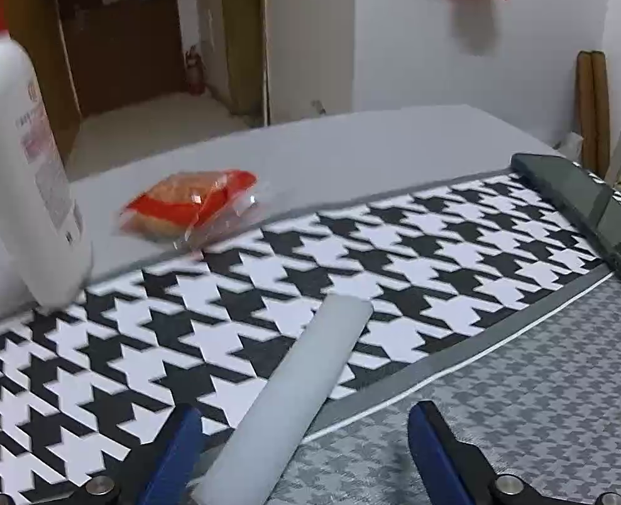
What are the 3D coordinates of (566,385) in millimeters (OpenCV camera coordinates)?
(119, 57, 142)

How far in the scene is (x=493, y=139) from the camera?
1.198 ft

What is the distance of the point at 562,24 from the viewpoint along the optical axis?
1312mm

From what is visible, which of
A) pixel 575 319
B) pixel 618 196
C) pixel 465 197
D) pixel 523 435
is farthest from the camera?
pixel 618 196

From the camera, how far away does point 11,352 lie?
158 mm

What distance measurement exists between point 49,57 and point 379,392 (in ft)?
10.359

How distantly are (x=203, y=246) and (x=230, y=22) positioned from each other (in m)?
2.558

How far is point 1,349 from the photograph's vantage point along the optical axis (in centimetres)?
15.9

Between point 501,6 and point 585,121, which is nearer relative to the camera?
point 501,6

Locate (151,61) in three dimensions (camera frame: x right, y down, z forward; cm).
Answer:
(-142.8, -180.7, 304.4)

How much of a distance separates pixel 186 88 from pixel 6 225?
370.2 centimetres

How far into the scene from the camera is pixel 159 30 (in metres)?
2.905

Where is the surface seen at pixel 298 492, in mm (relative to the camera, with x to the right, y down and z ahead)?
(-4, 81, 114)

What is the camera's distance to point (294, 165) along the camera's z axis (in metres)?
0.297

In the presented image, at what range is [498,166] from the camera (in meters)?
0.313

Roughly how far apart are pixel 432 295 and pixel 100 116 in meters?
3.751

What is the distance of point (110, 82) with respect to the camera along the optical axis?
297.6 centimetres

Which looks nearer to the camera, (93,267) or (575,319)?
(575,319)

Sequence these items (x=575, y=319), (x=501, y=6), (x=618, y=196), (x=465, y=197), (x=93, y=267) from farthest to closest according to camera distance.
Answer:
(x=501, y=6) > (x=618, y=196) > (x=465, y=197) > (x=93, y=267) > (x=575, y=319)

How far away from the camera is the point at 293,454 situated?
12.4cm

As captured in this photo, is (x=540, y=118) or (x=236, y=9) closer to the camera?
(x=540, y=118)

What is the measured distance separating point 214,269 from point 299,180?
105 millimetres

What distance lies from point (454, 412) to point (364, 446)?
0.039 metres
